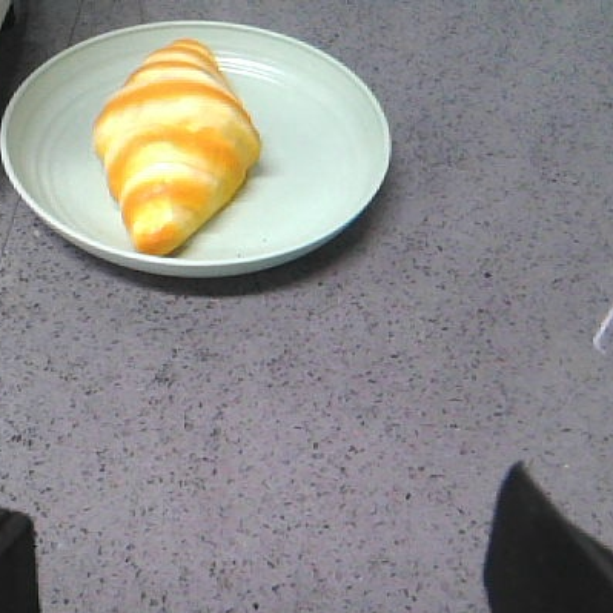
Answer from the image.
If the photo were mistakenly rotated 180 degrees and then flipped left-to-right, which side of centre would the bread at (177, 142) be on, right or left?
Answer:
left
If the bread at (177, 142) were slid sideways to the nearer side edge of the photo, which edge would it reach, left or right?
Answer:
left
